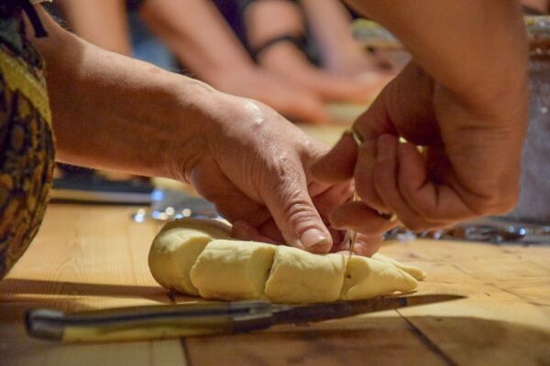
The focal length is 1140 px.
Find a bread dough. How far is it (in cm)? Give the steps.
Pixel: (267, 268)
Endpoints: (148, 257), (415, 285)
Apparent span = √((415 - 148)² + (285 - 257)²) = 268 px
True span ≈ 14.6 cm
Distance from the camera = focal length · true span / apparent span = 1140 · 14.6 / 268 = 62.1 cm
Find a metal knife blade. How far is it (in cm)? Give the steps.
Pixel: (354, 308)
Endpoints: (273, 316), (460, 296)
Apparent span = √((460 - 273)² + (316 - 296)²) = 188 px
True span ≈ 9.4 cm
Distance from the camera = focal length · true span / apparent span = 1140 · 9.4 / 188 = 57.0 cm
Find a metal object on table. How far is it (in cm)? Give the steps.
Pixel: (202, 317)
Endpoints: (29, 328), (458, 298)
Apparent span = √((458 - 29)² + (328 - 298)²) = 430 px
True span ≈ 20.1 cm
Distance from the camera = focal length · true span / apparent span = 1140 · 20.1 / 430 = 53.3 cm
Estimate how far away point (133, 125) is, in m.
0.730
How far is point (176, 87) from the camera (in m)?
0.717
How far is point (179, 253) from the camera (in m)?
0.637
